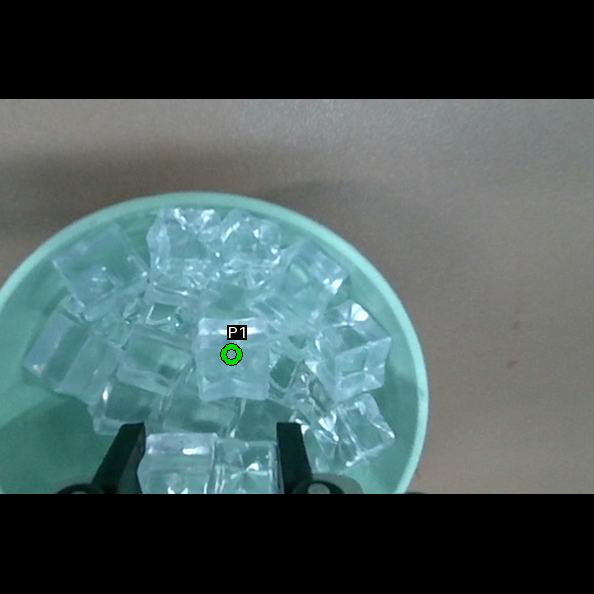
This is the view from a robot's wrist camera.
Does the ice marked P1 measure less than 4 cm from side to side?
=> yep
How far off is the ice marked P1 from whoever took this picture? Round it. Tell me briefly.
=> Measured from the camera, the ice marked P1 is 16 cm away.
